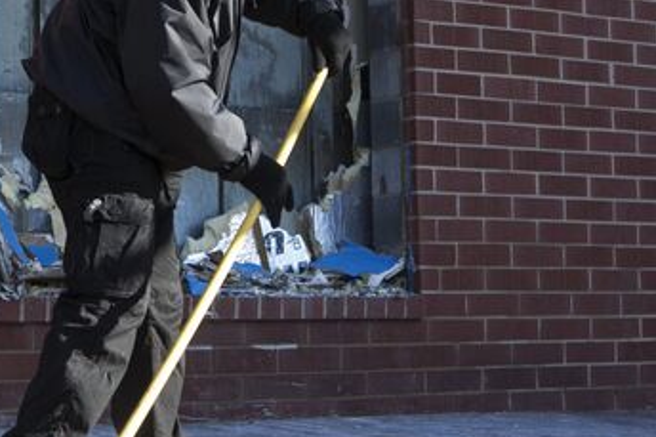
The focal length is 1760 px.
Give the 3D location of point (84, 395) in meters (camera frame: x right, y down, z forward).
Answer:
(-0.59, 0.43, 4.24)

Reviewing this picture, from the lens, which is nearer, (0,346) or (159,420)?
(159,420)

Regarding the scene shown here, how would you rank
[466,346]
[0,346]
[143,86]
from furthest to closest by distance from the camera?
[466,346] > [0,346] > [143,86]

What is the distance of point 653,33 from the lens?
941 cm

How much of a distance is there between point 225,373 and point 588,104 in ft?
8.38

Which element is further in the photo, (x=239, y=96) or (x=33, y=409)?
(x=239, y=96)

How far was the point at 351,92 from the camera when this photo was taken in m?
9.14

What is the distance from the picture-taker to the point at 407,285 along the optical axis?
339 inches

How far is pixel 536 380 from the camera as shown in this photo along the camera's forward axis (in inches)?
349

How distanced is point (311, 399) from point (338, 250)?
102cm

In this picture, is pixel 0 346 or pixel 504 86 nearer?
pixel 0 346

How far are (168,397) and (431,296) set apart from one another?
3.99 m

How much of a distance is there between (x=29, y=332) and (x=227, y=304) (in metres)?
0.95

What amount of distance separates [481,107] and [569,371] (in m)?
1.41

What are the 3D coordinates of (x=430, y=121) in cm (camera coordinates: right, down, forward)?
(49, -47, 859)

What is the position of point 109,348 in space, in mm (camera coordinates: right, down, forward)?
(-533, 317, 4285)

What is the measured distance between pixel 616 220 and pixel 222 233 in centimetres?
205

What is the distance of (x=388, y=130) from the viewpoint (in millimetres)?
8774

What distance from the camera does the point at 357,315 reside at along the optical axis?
27.1 feet

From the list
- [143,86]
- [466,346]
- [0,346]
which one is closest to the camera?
[143,86]

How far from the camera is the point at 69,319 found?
4289mm

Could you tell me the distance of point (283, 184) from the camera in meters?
4.48

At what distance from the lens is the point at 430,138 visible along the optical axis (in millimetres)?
8578
